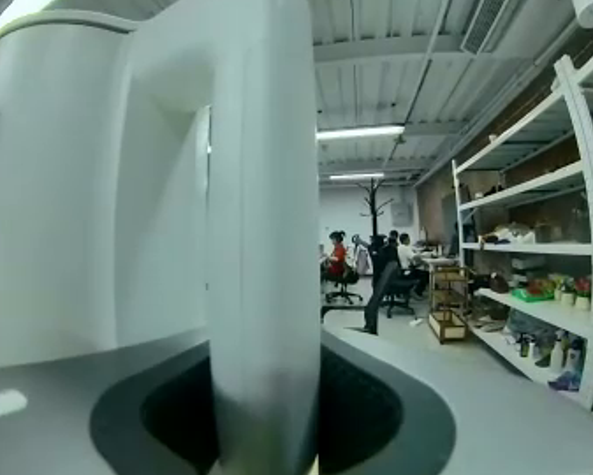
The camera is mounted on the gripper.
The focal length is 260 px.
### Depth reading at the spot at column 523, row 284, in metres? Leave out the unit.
2.08

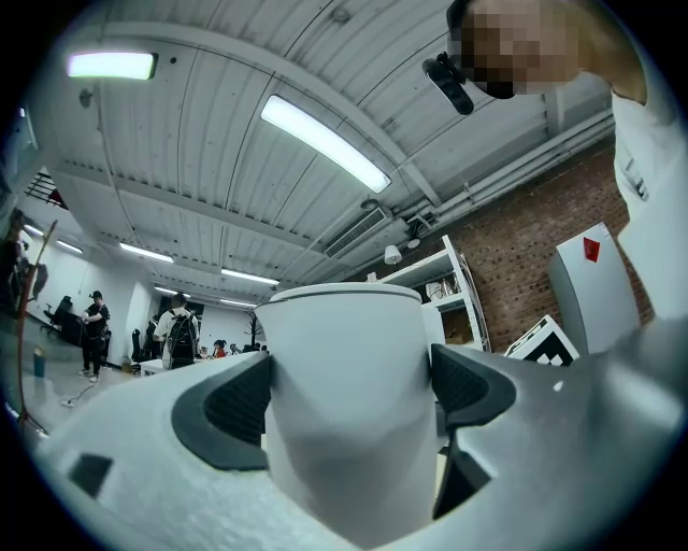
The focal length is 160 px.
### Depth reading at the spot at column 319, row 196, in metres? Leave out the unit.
1.99

